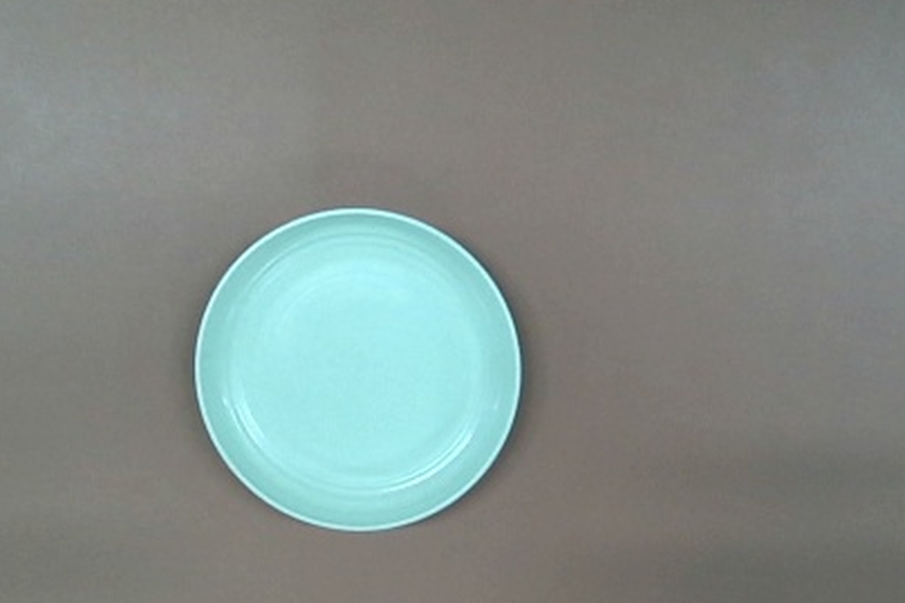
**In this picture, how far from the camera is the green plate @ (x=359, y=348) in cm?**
Roughly 54.4 cm.

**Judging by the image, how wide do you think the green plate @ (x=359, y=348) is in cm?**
I'd say 19.7 cm.

